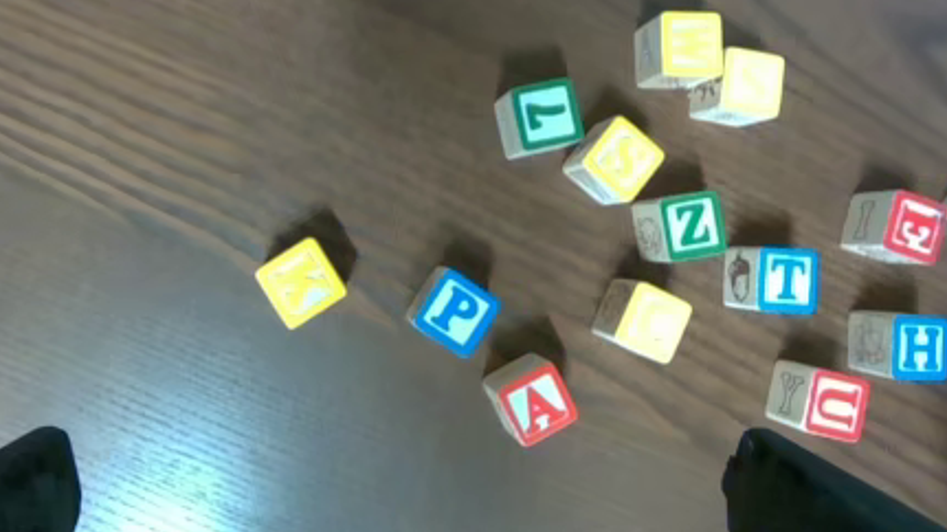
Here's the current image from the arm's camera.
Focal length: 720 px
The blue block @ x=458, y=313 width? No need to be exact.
Approximately 3 centimetres
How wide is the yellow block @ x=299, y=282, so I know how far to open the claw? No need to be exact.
Approximately 3 centimetres
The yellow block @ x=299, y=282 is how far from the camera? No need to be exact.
Approximately 32 centimetres
